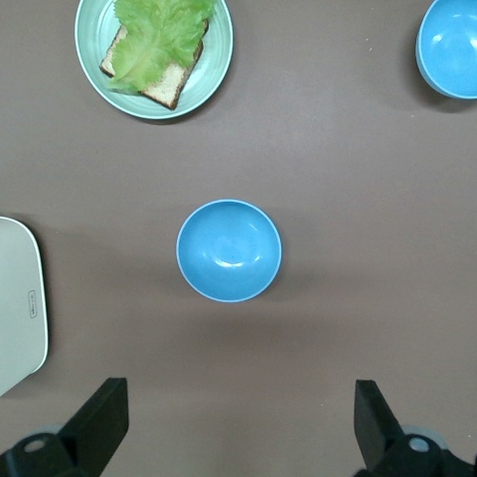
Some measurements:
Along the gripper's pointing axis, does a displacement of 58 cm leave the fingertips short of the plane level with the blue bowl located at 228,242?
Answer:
No
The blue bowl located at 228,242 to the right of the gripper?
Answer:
No
